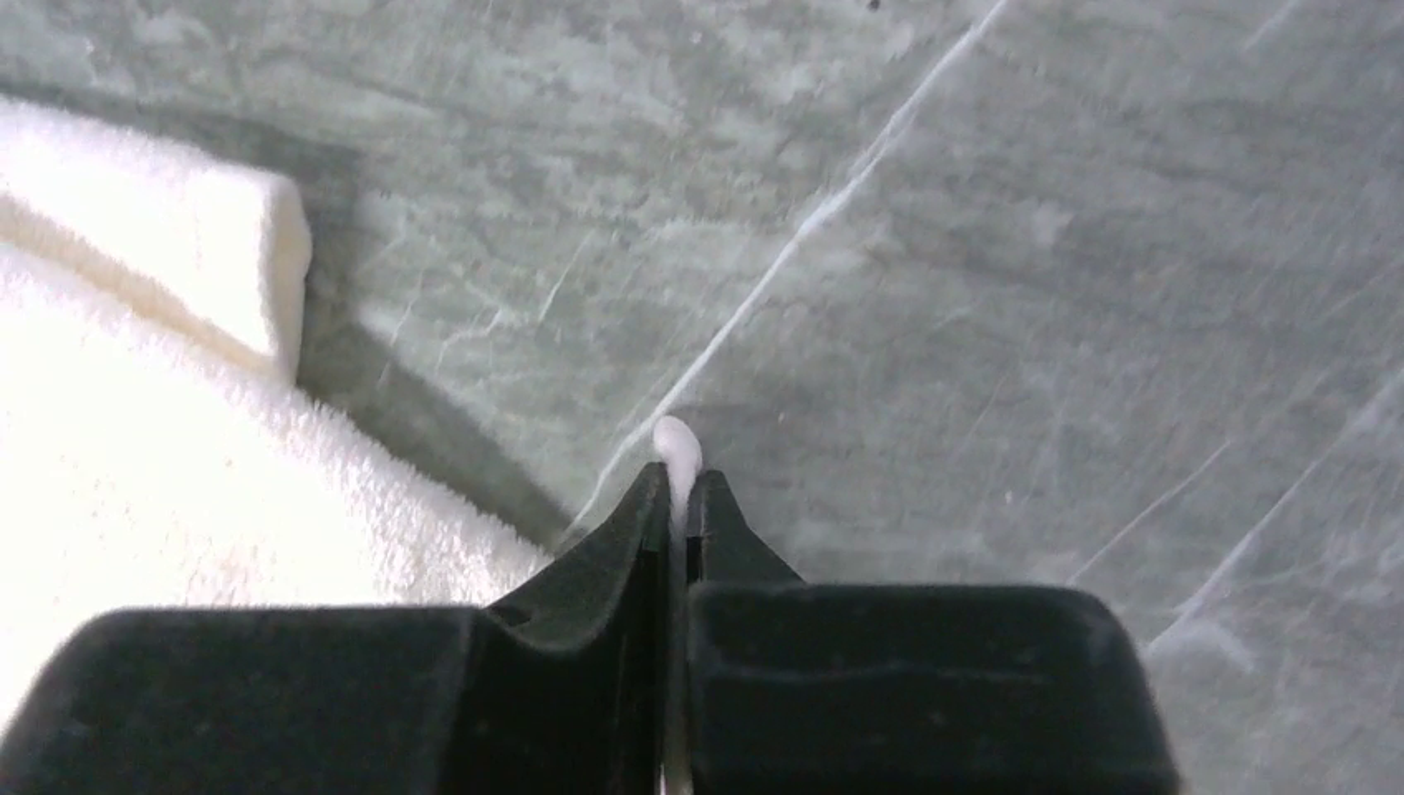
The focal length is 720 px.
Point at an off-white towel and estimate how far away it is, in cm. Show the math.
Pixel: (177, 224)
Edge pixels: (127, 298), (177, 142)
Apparent span = sqrt((177 - 127)^2 + (298 - 142)^2) = 164 px
Physical span ≈ 3.1 cm
Depth = focal length * physical span / apparent span = 720 * 3.1 / 164 = 13.6 cm
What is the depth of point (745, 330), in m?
0.146
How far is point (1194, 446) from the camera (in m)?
0.148
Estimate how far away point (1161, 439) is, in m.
0.148
